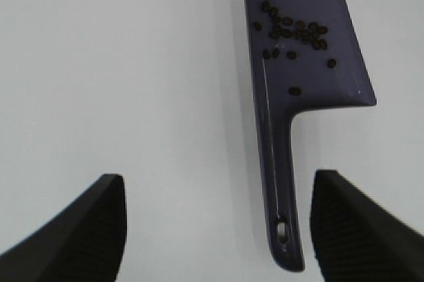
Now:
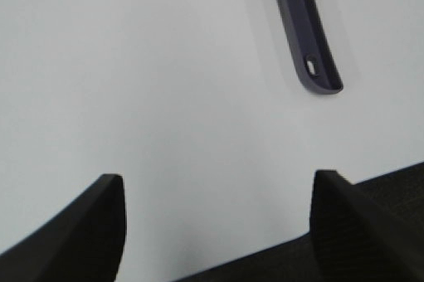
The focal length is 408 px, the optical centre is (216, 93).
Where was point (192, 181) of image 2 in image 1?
out of view
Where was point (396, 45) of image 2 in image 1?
hidden
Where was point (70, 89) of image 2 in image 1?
hidden
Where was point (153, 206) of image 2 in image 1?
out of view
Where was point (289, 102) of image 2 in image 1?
[257, 258]
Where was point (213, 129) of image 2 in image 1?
[186, 279]
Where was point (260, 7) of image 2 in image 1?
[243, 158]
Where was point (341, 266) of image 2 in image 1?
on the gripper
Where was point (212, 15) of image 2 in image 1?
[195, 163]
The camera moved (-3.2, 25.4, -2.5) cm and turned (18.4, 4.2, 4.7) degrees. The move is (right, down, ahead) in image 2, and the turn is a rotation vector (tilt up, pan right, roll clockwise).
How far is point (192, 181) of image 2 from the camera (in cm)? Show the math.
In image 1: out of view, so can't triangulate
Depth by eye ~ 31.1 cm
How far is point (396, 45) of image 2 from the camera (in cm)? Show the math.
In image 1: hidden, so can't triangulate
Depth by eye ~ 36.3 cm
